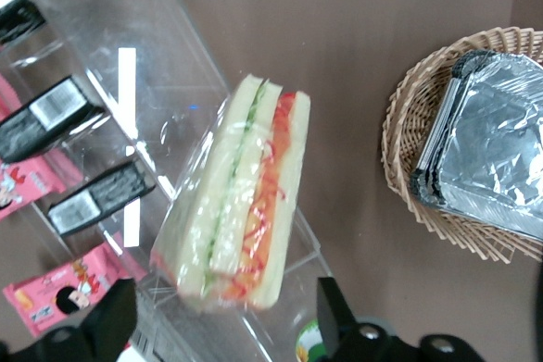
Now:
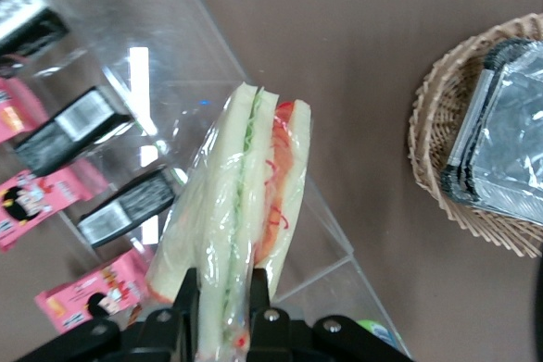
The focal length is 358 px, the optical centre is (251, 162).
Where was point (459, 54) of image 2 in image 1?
[429, 62]
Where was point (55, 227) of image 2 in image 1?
[26, 219]
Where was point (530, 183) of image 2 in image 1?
[495, 189]
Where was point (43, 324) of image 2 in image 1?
[10, 317]
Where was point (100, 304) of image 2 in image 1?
[70, 297]
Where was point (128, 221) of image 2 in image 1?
[98, 211]
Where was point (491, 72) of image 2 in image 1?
[458, 81]
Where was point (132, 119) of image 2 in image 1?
[107, 112]
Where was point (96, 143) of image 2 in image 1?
[70, 133]
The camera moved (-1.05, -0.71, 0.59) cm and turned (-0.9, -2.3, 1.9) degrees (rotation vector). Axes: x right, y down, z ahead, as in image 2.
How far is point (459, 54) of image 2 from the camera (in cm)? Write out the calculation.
In image 1: (429, 62)
Lens distortion: small
Without the rotation = (429, 62) rotated by (0.9, 2.3, -1.9) degrees = (445, 47)
Parallax in x = 445 - 459 = -14 px
Pixels from centre = 445 - 251 = 194 px
Depth = (focal length * move right - pixels from centre * move ahead) / parallax = (358 * (-1.05) - 194 * 0.59) / (-14) = (-375.9 - 114.46) / (-14) = -490.36 / (-14) = 35.0 cm
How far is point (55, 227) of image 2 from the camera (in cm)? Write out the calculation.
In image 1: (26, 219)
Lens distortion: small
Without the rotation = (26, 219) rotated by (0.9, 2.3, -1.9) degrees = (48, 219)
Parallax in y = 219 - 227 = -8 px, too small to triangulate
Depth by eye ~ 39.4 cm
